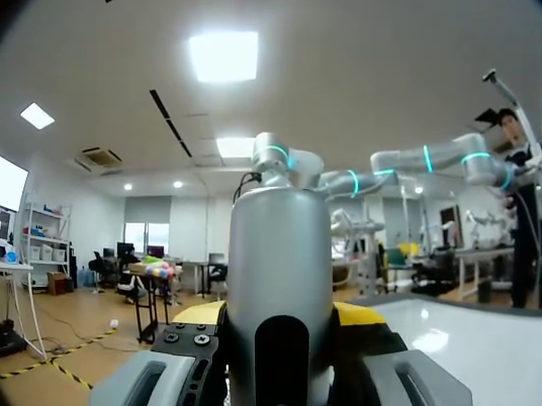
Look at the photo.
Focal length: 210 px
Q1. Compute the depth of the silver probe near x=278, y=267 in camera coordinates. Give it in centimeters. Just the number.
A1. 8.0

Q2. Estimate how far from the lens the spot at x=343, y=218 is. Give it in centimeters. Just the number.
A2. 157.9

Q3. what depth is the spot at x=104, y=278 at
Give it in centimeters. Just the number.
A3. 348.8

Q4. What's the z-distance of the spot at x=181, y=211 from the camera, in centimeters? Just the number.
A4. 486.8

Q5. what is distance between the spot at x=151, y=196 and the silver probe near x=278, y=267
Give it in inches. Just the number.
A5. 224.4

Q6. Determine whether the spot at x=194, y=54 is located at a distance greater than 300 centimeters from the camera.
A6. no

